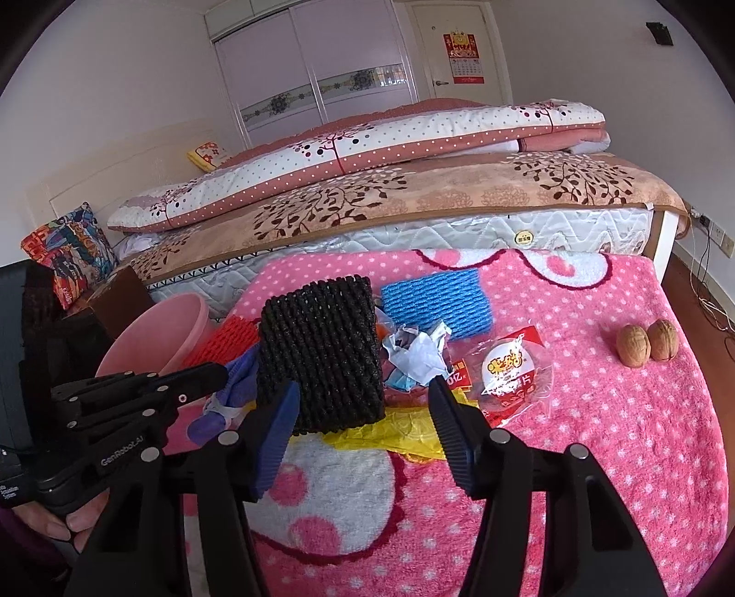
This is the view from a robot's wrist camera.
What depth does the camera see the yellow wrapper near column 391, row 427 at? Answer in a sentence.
Relative to the camera, the yellow wrapper near column 391, row 427 sits at a depth of 14.7 centimetres.
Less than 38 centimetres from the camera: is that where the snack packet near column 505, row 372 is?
yes
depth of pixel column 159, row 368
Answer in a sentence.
Pixel column 159, row 368 lies at roughly 38.4 centimetres from the camera.
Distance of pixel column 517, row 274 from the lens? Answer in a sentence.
Pixel column 517, row 274 is at a depth of 26.5 centimetres.
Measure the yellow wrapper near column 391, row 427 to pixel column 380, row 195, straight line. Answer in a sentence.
As the crow flies, the yellow wrapper near column 391, row 427 to pixel column 380, row 195 is 49.1 centimetres.
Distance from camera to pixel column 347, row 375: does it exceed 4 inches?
yes
